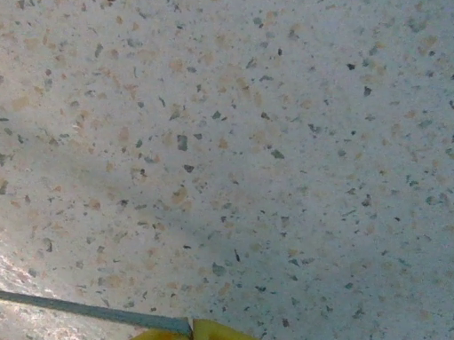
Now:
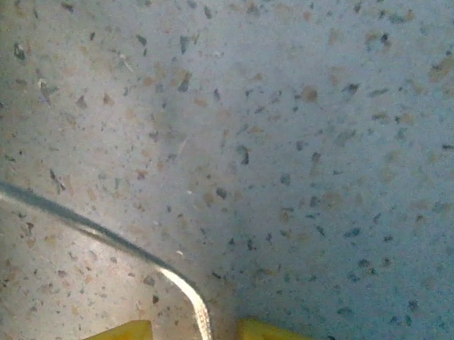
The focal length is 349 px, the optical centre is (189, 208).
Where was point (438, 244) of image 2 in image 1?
[187, 313]
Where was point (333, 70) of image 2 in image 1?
[110, 189]
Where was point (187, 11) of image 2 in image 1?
[5, 136]
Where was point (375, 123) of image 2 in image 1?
[140, 228]
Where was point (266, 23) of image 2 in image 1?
[63, 152]
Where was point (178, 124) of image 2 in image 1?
out of view
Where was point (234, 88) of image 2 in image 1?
[41, 195]
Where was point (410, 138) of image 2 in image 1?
[163, 239]
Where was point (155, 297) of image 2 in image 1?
out of view
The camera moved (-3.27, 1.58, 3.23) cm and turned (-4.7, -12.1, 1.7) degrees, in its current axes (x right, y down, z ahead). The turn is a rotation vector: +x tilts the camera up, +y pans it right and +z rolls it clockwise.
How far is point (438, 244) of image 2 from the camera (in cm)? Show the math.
Match in image 1: (187, 313)
Lens distortion: small
With the camera's turn undone = (187, 313) rotated by (4.7, 12.1, -1.7) degrees = (264, 283)
Disparity in x = 264 − 438 = -174 px
Pixels from centre = 264 − 189 = 75 px
Depth = (focal length × move right − pixels from centre × move ahead) ÷ disparity = (349 × (-3.27) − 75 × 3.23) ÷ (-174) = (-1141.23 − 242.25) ÷ (-174) = -1383.48 ÷ (-174) = 8.0 cm
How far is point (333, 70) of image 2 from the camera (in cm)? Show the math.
Match in image 1: (110, 189)
Lens distortion: small
With the camera's turn undone = (110, 189) rotated by (4.7, 12.1, -1.7) degrees = (184, 162)
Disparity in x = 184 − 333 = -149 px
Pixels from centre = 184 − 189 = -5 px
Depth = (focal length × move right − pixels from centre × move ahead) ÷ disparity = (349 × (-3.27) − (-5) × 3.23) ÷ (-149) = (-1141.23 − (-16.15)) ÷ (-149) = -1125.08 ÷ (-149) = 7.6 cm
